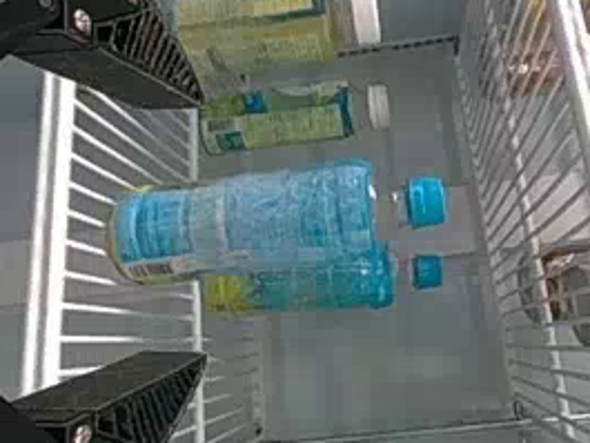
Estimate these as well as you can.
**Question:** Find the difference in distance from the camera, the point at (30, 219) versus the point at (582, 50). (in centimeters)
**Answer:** 49.5 cm

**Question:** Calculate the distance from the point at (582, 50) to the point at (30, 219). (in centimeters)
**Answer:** 70.9 cm

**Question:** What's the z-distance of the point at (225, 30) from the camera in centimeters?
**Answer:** 33.9 cm

